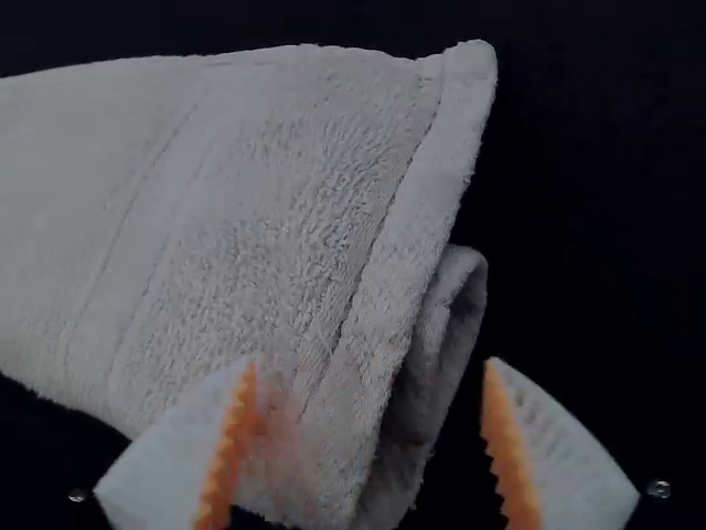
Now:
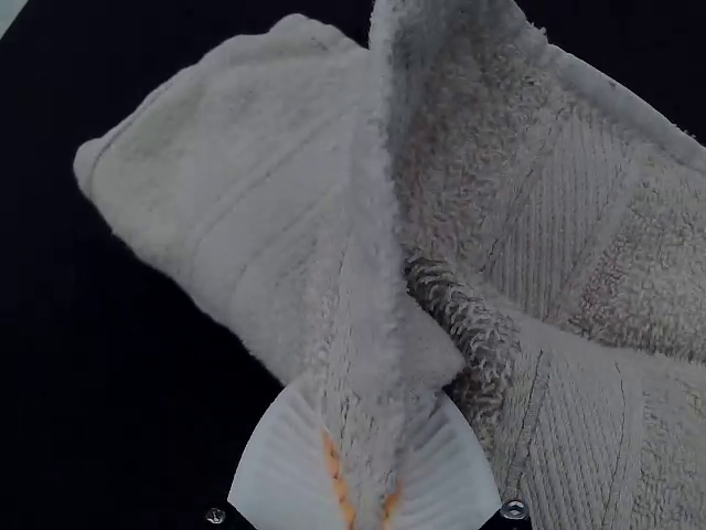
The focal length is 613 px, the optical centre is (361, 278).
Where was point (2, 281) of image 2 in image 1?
out of view
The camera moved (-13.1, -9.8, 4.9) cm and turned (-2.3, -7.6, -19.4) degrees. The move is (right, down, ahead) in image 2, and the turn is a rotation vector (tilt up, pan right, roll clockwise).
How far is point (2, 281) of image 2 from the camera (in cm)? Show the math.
Match in image 1: out of view, so can't triangulate
Depth by eye: about 22.9 cm
